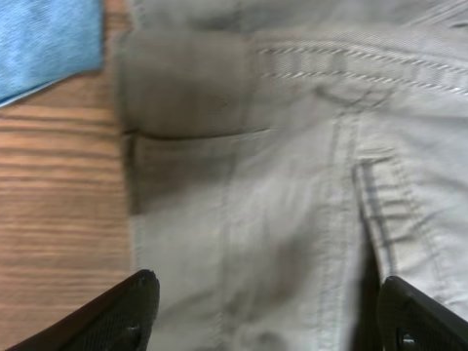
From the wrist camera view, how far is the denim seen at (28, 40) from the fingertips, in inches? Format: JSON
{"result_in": 5.0}
